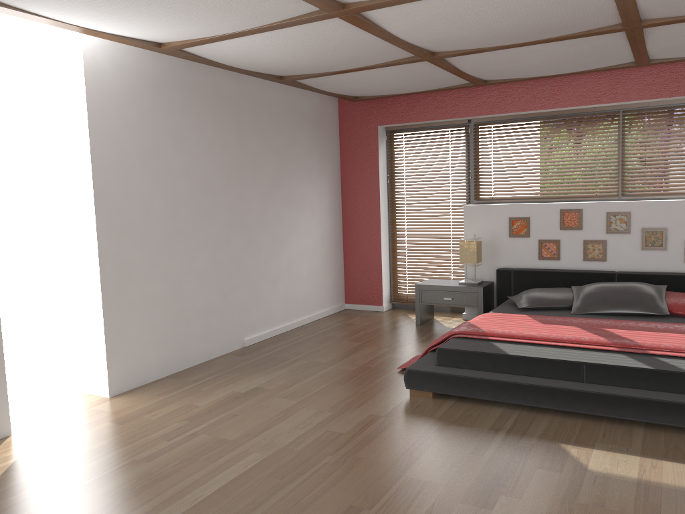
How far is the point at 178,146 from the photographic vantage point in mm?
4662

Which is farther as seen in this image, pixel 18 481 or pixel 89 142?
pixel 89 142

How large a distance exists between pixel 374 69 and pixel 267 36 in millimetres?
1378

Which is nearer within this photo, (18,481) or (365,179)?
(18,481)

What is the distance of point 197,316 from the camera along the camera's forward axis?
16.0 feet

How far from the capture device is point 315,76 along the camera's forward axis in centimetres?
507

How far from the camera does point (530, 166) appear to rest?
6036 mm

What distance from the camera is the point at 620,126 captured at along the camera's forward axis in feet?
18.5

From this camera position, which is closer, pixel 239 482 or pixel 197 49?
pixel 239 482

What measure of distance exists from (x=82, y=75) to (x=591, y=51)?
363 centimetres

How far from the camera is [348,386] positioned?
4198 mm

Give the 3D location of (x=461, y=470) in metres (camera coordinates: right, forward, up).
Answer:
(0.58, 2.87, -1.04)

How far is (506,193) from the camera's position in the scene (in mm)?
6190

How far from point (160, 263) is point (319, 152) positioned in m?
2.58

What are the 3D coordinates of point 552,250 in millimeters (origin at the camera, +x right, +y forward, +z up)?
(2039, 5751, 62)

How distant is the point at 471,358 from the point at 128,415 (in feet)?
7.32

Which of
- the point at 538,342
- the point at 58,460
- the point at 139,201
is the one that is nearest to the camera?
the point at 58,460

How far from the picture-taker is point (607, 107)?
5.62 metres

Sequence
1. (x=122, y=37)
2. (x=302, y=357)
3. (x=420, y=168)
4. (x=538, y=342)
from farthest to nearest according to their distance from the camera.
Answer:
1. (x=420, y=168)
2. (x=302, y=357)
3. (x=538, y=342)
4. (x=122, y=37)

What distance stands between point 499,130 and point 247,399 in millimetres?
3848

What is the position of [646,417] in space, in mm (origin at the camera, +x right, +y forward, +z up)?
(1665, 3249, -881)

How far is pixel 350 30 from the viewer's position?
3708 mm

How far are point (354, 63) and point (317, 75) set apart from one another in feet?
1.82
